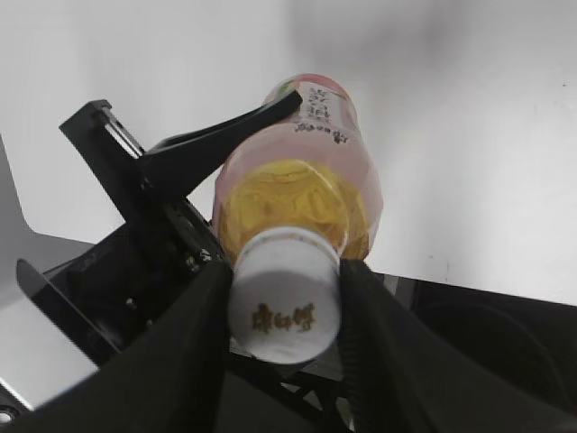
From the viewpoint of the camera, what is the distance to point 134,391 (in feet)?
0.213

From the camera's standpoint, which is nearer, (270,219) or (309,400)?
(270,219)

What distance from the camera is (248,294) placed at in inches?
4.05

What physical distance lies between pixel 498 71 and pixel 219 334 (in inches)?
10.55

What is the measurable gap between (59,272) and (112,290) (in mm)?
25

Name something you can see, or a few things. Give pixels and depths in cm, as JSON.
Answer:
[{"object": "cap", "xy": [285, 302], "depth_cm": 10.3}, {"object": "bottle", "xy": [302, 195], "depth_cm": 13.0}]

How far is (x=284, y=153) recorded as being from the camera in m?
0.139

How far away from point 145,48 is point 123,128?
0.889 ft

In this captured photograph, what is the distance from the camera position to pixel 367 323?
91 mm

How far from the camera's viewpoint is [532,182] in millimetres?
304

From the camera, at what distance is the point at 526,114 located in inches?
11.49

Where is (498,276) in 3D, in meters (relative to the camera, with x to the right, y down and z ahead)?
(0.157, 0.058, 0.338)

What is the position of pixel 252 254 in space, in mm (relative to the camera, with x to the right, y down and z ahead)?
(-9, 13, 108)

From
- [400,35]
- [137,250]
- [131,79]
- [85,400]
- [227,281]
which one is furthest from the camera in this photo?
[131,79]

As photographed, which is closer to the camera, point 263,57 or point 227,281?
point 227,281

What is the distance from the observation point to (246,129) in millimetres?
179

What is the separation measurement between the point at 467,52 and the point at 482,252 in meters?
0.146

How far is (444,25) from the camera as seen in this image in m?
0.298
